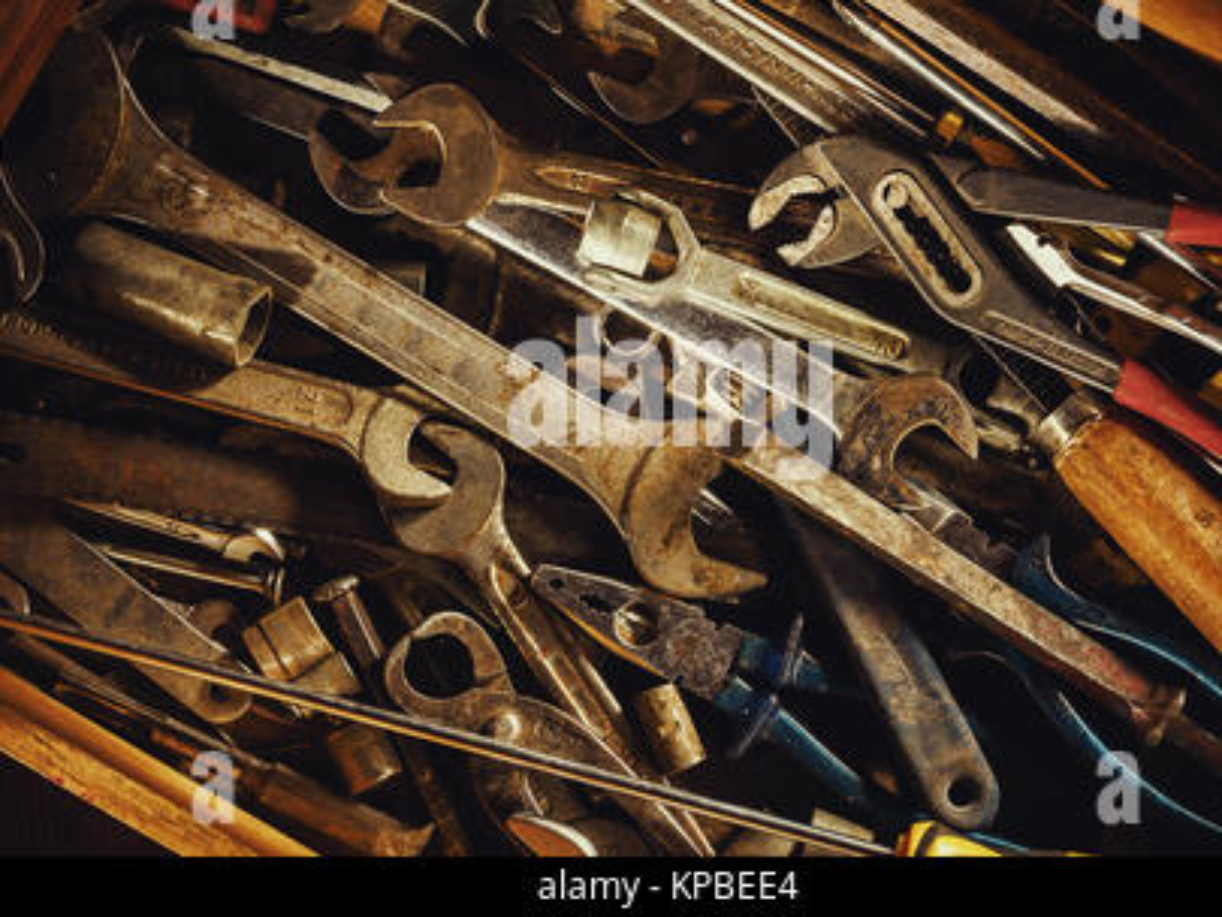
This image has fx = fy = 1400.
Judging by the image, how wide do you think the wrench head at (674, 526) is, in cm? 5.7
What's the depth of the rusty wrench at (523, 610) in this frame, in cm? 53.4
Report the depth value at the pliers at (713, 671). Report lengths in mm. 534
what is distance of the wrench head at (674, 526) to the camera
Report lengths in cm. 53.0
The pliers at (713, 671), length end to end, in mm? 170
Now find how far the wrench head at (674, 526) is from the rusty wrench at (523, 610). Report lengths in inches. 2.6
